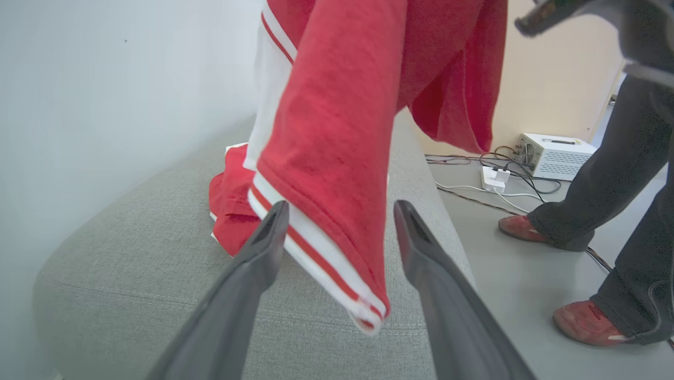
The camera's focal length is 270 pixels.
Based on this photo, what's the distance between the spot at (439, 155) and the spot at (615, 137)? Give it in cm. Answer in JSON.

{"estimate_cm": 84.6}

Distance of the spot at (511, 135) from the lens? Give it in cm. Answer in JSON.

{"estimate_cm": 133.5}

How much is the distance from the spot at (57, 201) to the spot at (511, 135)? Give it in cm. Answer in JSON.

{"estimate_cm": 165.8}

distance the spot at (52, 102) and the spot at (137, 147)
Give it in cm. Answer in JSON.

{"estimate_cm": 17.6}

